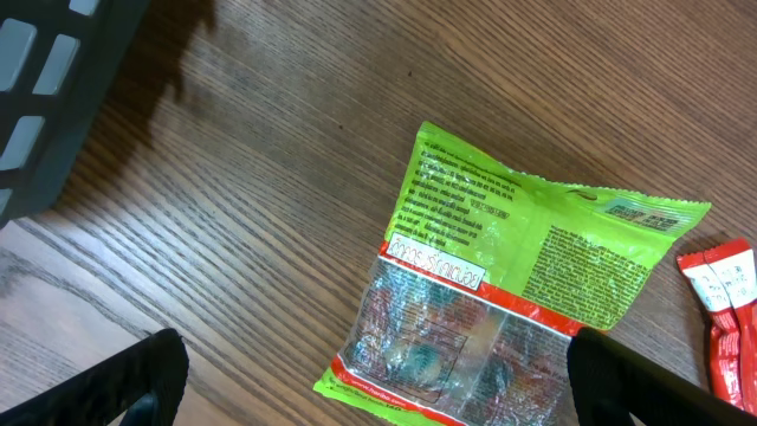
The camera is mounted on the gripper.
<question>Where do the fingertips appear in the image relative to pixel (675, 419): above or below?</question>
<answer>above</answer>
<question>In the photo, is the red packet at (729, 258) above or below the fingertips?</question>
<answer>above</answer>
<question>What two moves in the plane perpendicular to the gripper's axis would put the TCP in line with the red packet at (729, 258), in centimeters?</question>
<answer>18.7 right, 3.8 down</answer>
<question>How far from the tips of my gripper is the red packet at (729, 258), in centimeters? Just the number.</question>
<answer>21.6</answer>
